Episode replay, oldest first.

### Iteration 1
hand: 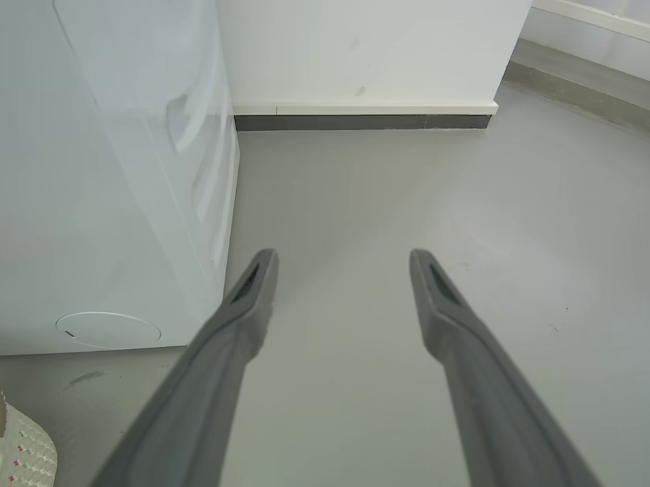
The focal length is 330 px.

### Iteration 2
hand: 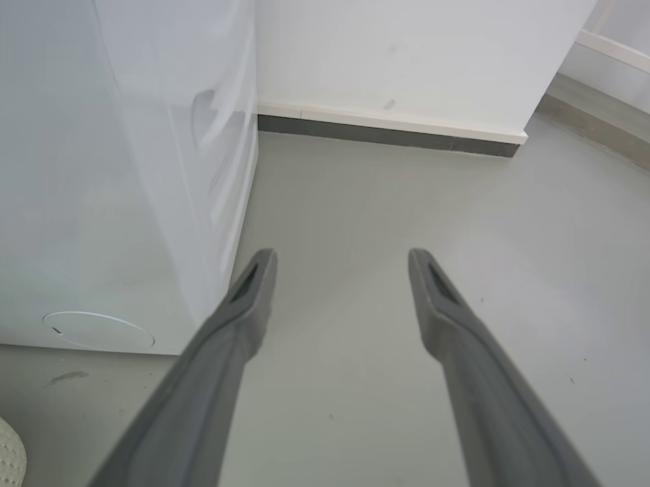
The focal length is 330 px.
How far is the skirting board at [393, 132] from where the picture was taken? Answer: 84.2 cm
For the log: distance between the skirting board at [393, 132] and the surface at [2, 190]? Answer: 77.5 cm
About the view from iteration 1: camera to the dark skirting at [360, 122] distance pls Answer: 87.9 cm
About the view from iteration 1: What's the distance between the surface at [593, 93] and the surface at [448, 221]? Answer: 80.3 cm
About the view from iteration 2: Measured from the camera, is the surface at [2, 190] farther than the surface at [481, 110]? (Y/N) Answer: N
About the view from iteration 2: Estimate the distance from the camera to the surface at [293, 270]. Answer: 58.5 cm
